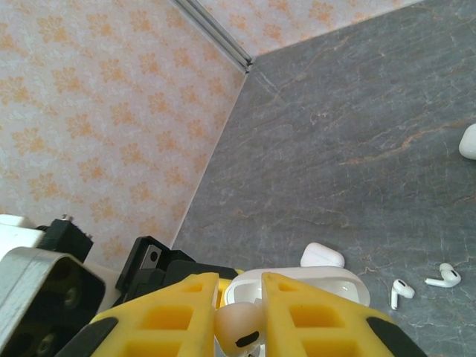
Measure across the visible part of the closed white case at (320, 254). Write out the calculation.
Physical size ≈ 5.4 cm
Opposite edges: (303, 254), (342, 255)
Size in pixels = √((342 - 303)² + (255 - 254)²) = 39 px
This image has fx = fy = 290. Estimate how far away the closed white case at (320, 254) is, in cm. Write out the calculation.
Depth = focal length · physical size / size in pixels = 290 · 5.4 / 39 = 40.2 cm
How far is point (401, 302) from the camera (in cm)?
32.4
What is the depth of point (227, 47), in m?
0.822
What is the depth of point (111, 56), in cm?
64.6
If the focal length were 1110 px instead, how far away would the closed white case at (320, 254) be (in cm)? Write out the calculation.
Depth = focal length · physical size / size in pixels = 1110 · 5.4 / 39 = 153.7 cm
